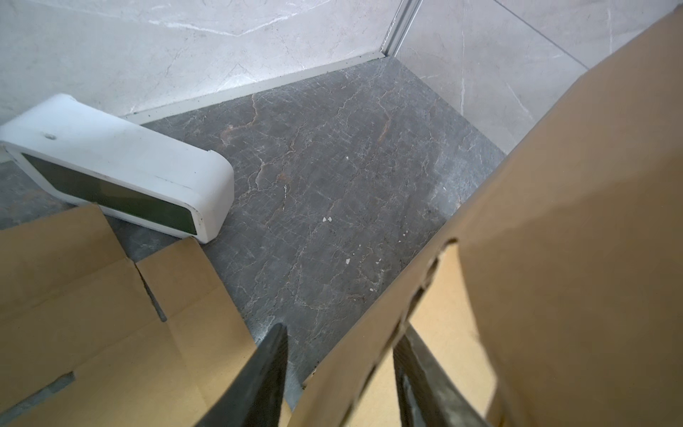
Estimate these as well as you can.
1. For reaching the white casing near (65, 132), does the cardboard near (81, 322) go up or down in the picture?
up
2. State whether the fingertips appear to the right or left of the cardboard near (81, 322) in the image.
right
3. With the gripper held still, would the white casing near (65, 132) need to move right to line up with it? Reply YES or NO.
YES
